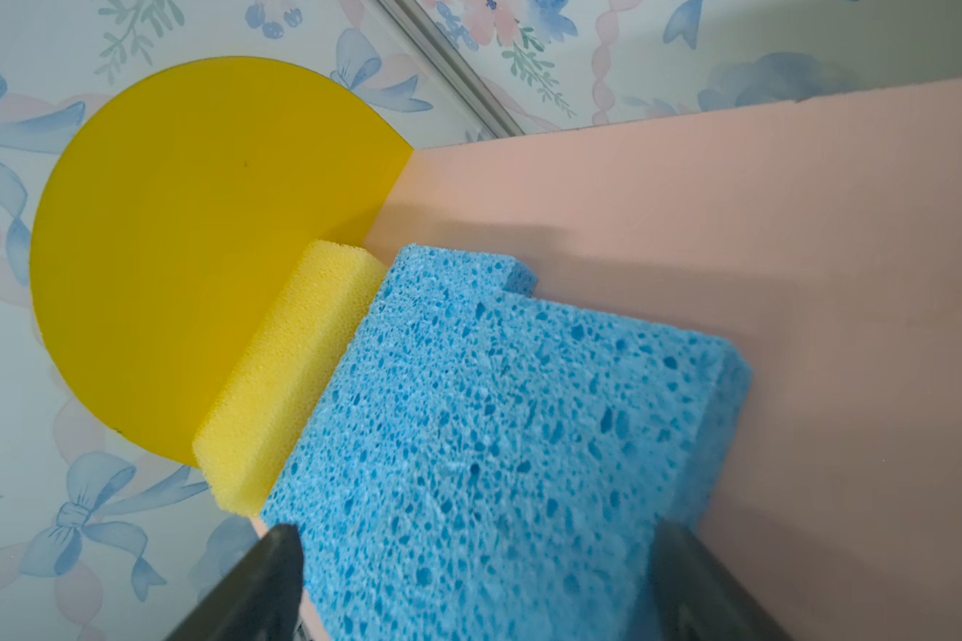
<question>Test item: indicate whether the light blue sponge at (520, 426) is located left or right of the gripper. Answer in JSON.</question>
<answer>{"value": "right"}</answer>
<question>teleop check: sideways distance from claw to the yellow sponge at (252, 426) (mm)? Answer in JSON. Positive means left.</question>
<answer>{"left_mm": 92}</answer>
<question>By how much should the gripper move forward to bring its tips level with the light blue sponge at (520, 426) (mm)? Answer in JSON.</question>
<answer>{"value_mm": 37}</answer>
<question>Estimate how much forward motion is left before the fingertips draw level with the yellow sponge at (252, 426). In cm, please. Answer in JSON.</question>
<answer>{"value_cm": 9.7}</answer>
